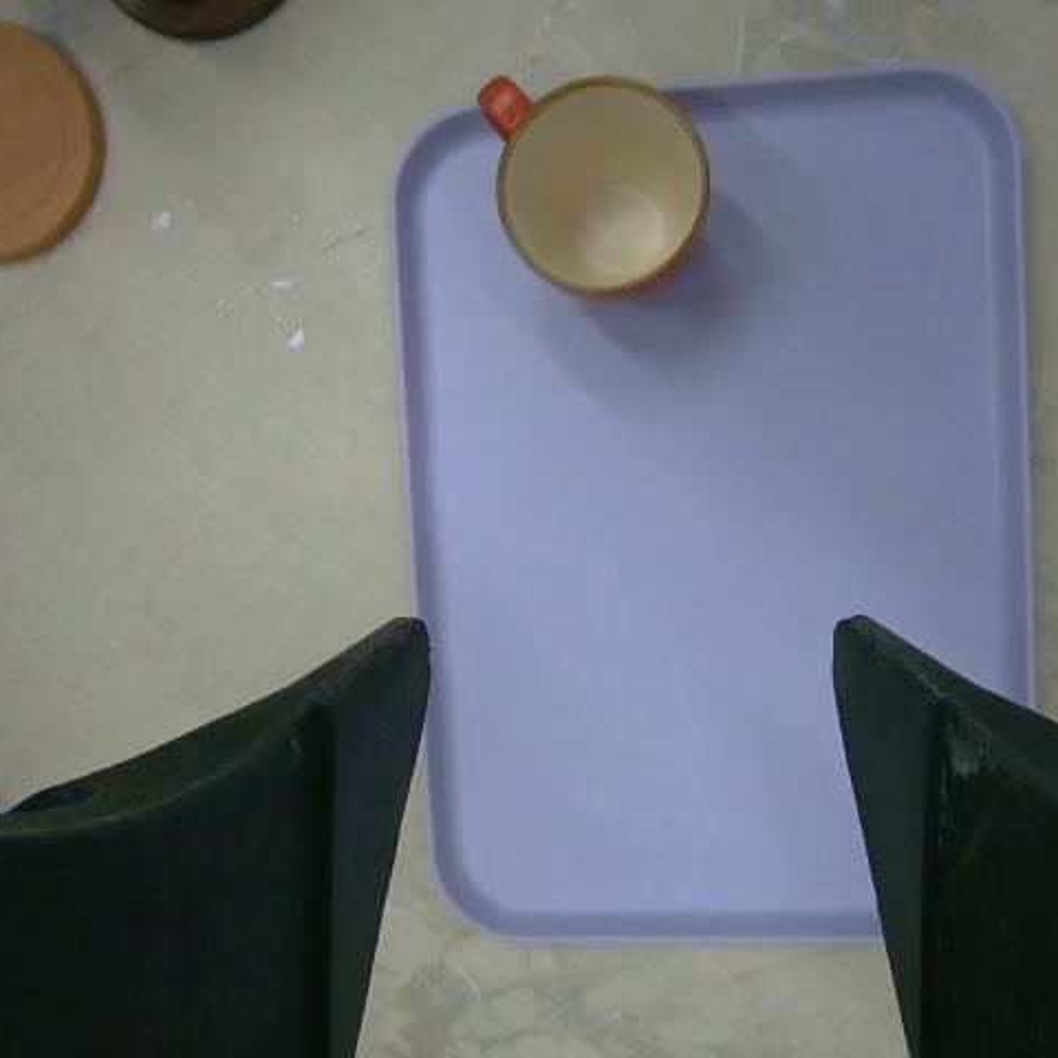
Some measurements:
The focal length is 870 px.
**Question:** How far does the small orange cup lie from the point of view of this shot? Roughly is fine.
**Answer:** Around 10 in

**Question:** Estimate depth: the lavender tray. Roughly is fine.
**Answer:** Around 13 in

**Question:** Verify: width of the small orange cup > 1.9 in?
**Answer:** Yep

